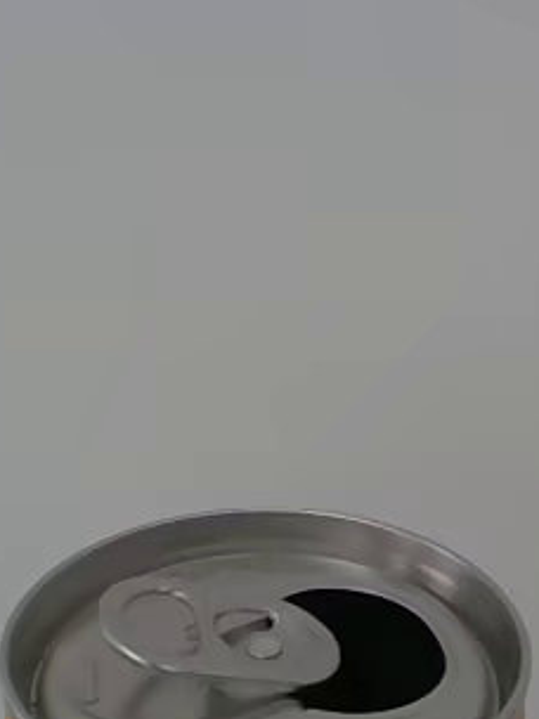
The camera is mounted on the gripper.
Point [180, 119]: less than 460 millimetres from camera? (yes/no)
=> yes
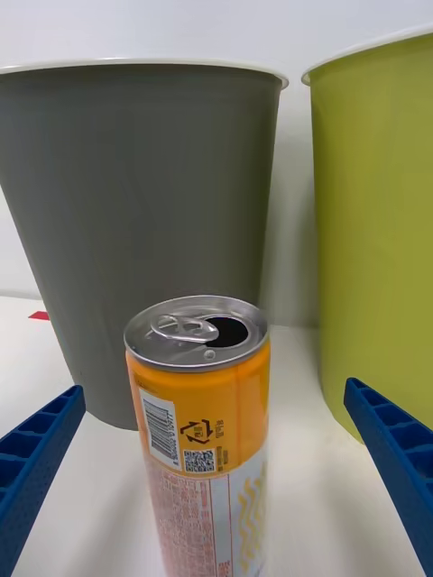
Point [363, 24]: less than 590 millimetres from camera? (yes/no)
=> yes
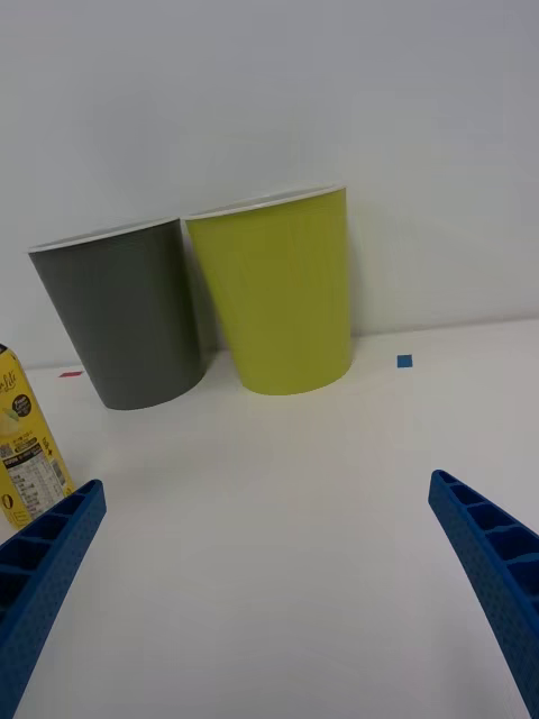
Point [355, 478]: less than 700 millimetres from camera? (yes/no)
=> yes
